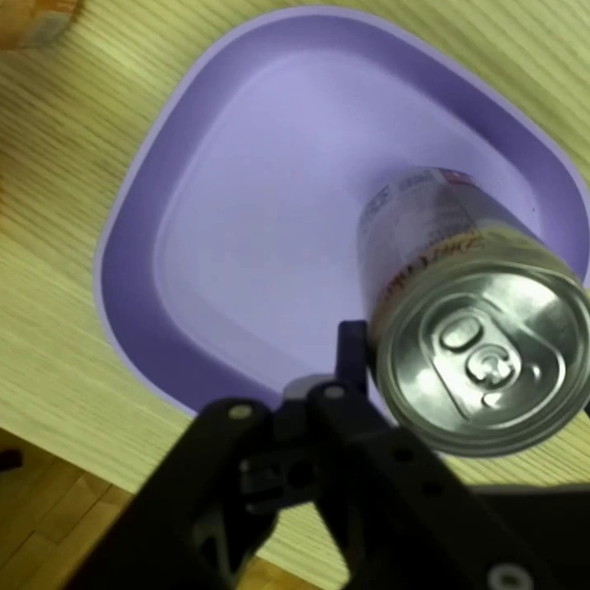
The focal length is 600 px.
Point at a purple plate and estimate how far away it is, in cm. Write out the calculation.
Location: (320, 103)
Opposite edges: (94, 279), (520, 112)
Size in pixels = sqrt((520 - 94)^2 + (279 - 112)^2) = 458 px
Actual size ≈ 18.0 cm
Depth = focal length * actual size / size in pixels = 600 * 18.0 / 458 = 23.6 cm
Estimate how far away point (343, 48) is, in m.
0.234
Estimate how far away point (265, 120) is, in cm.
24.6
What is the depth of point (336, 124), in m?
0.246
